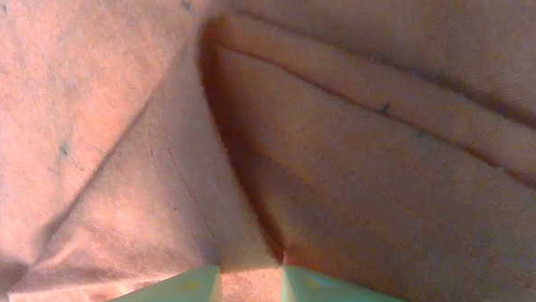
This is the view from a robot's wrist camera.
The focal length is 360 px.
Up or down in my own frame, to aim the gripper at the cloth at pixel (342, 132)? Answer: up
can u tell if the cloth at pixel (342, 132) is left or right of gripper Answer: right
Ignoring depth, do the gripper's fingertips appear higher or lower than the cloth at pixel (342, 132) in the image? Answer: lower
